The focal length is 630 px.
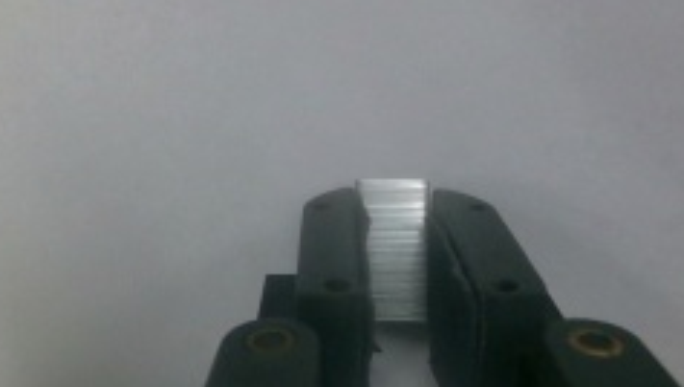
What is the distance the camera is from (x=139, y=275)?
0.12 m

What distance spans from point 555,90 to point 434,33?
2.6 cm

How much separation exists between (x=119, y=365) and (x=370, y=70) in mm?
74

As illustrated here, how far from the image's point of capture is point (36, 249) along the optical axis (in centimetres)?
12.1

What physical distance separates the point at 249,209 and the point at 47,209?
4.0 cm

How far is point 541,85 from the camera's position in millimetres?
121

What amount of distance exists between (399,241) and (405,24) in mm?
52

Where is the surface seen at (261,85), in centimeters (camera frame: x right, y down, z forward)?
(-1.6, -2.2, 12.5)

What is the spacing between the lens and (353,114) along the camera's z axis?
0.12 metres

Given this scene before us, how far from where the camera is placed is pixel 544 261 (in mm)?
114

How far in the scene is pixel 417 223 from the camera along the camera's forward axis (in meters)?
0.09

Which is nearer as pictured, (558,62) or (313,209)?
(313,209)

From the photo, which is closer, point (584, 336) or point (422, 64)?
point (584, 336)

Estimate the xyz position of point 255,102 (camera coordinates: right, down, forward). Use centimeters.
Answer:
(-1.7, -1.8, 12.5)

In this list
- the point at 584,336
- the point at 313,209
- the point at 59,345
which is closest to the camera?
the point at 584,336

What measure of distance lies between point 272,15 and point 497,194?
5.8 centimetres

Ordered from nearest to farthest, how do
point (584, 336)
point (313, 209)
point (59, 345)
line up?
point (584, 336), point (313, 209), point (59, 345)

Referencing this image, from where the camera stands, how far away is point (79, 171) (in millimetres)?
124

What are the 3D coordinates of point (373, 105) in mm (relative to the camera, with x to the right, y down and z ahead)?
(6, -17, 123)

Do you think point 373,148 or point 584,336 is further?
point 373,148

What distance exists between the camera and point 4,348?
11.8cm

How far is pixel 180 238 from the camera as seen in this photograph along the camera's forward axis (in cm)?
12.0

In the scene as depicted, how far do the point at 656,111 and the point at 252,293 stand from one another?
0.272 feet
